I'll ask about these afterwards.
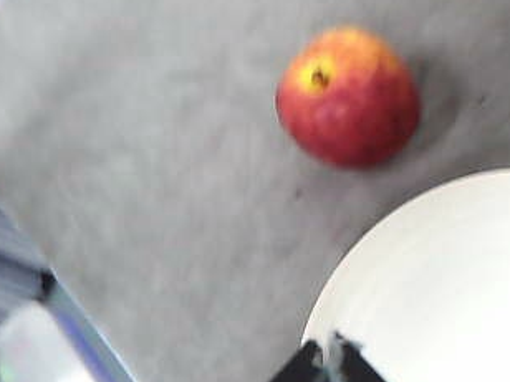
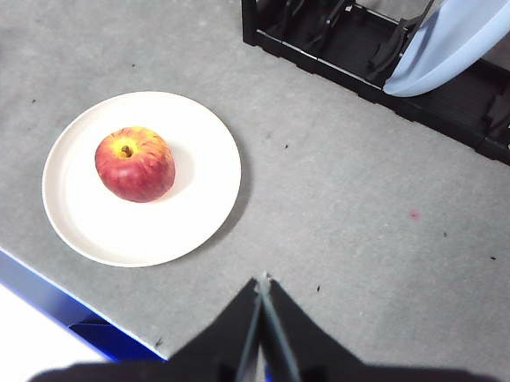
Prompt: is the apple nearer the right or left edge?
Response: Left.

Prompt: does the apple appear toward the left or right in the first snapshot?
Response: Right.

